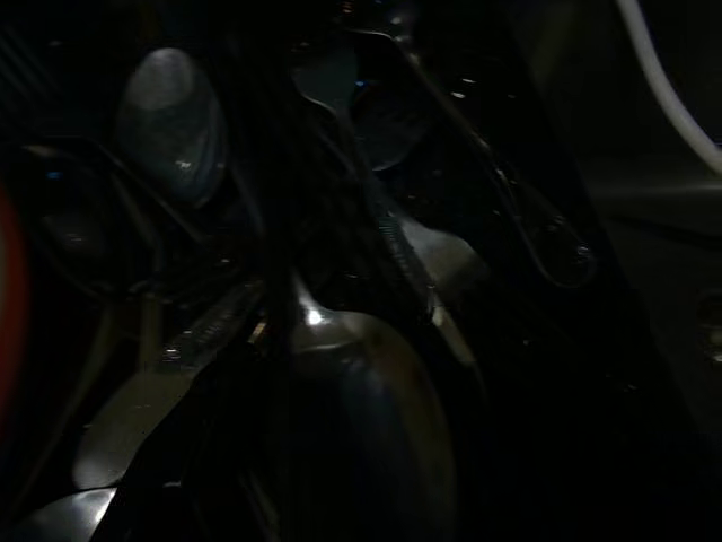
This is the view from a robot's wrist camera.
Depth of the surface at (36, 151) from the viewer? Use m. 0.165 m or so.
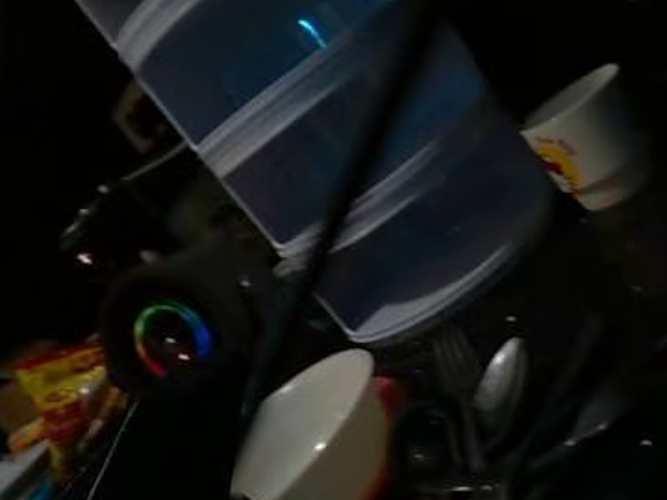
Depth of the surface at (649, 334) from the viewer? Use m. 0.345 m or so.
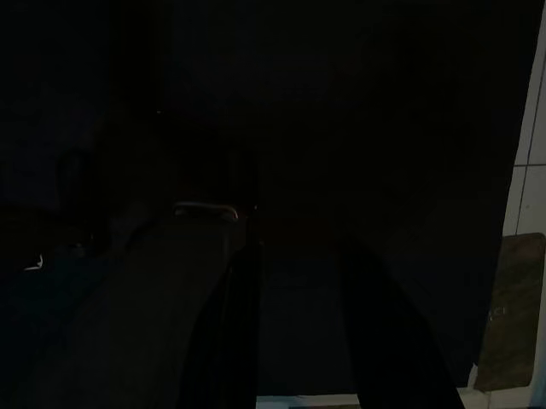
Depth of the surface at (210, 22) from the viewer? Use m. 0.563 m or so.
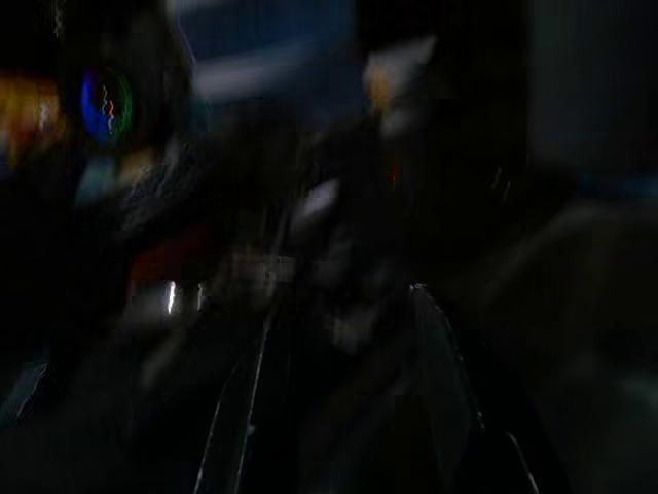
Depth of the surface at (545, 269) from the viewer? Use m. 0.321 m or so.
